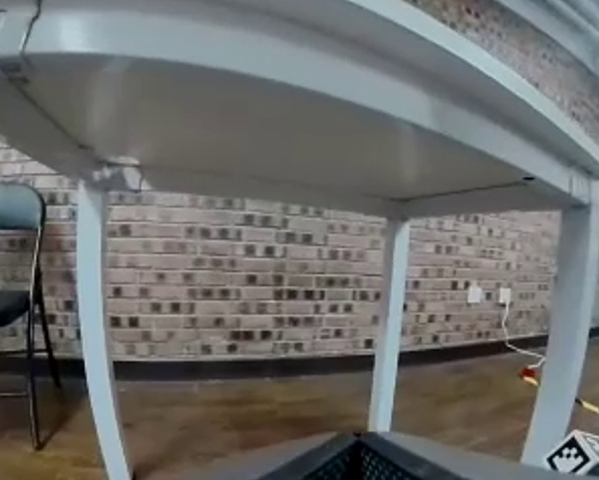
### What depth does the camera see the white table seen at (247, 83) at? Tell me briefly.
The range from the camera to the white table seen at (247, 83) is 7.9 inches.

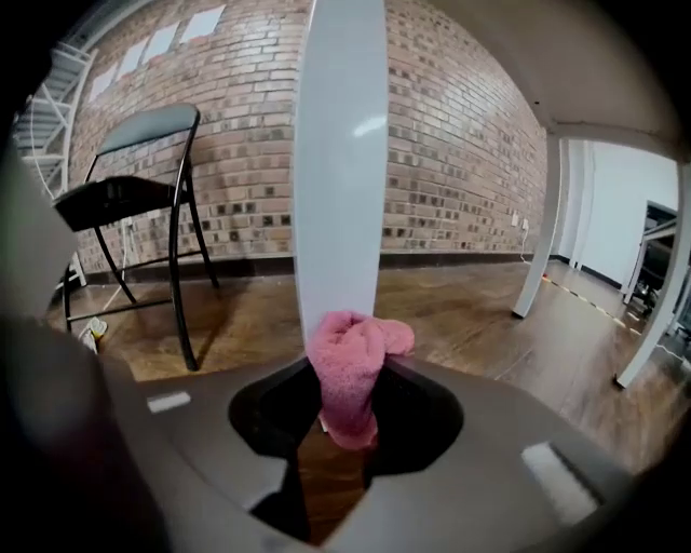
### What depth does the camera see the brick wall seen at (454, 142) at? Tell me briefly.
The range from the camera to the brick wall seen at (454, 142) is 26.6 inches.

